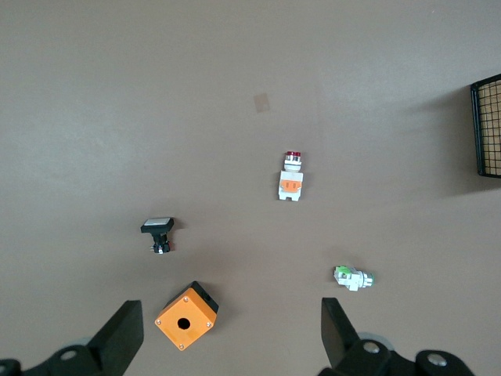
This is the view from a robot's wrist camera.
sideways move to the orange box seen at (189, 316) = left: 9.7 cm
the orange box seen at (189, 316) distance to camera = 50.5 cm
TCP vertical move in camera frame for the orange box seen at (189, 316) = down
